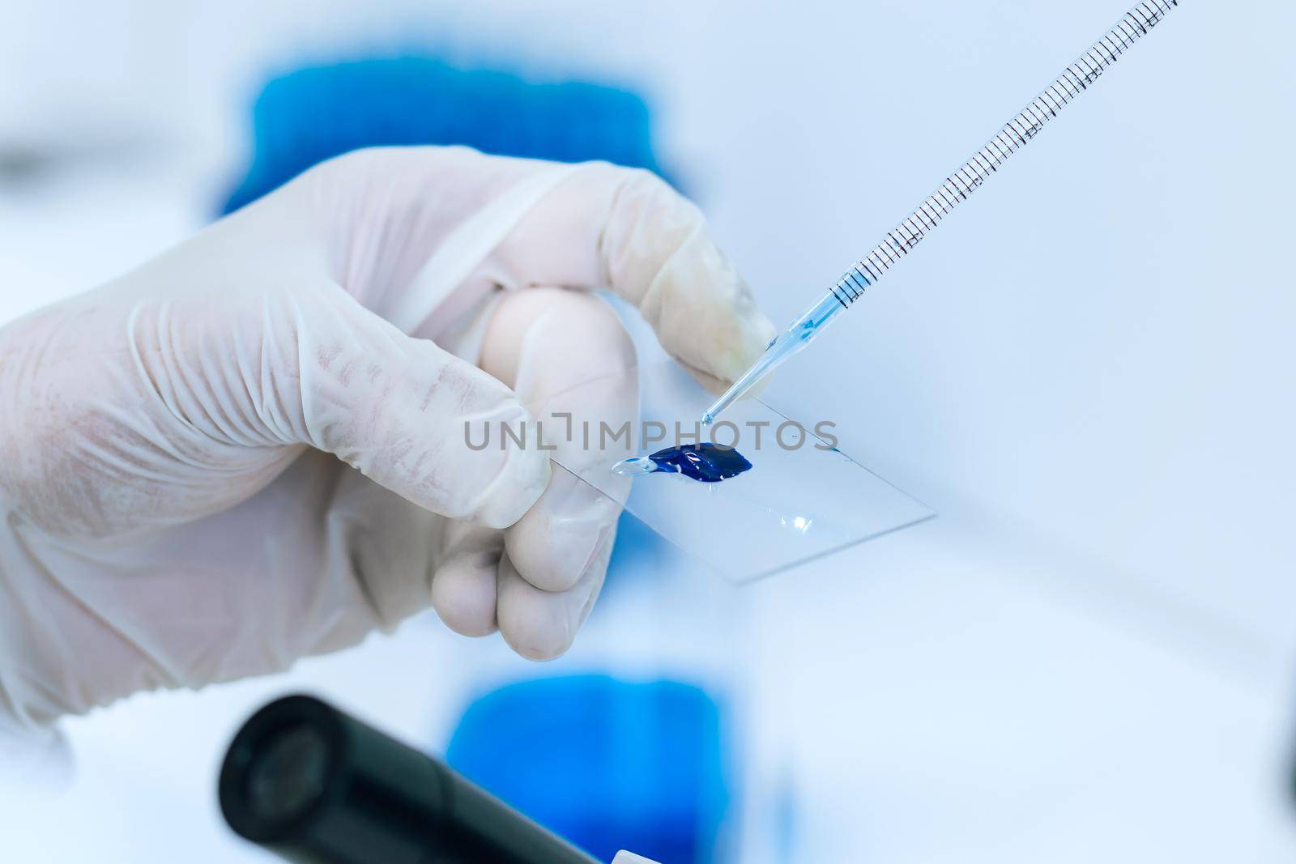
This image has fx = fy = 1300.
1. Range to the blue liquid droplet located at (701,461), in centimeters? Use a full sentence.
From the viewpoint of this photo, the blue liquid droplet located at (701,461) is 25.4 cm away.
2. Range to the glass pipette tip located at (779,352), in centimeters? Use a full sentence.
From the viewpoint of this photo, the glass pipette tip located at (779,352) is 26.1 cm away.
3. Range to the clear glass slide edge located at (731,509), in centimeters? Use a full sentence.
From the viewpoint of this photo, the clear glass slide edge located at (731,509) is 24.5 cm away.
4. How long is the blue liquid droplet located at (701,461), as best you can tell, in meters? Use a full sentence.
The object referred to as the blue liquid droplet located at (701,461) is roughly 0.020 m long.
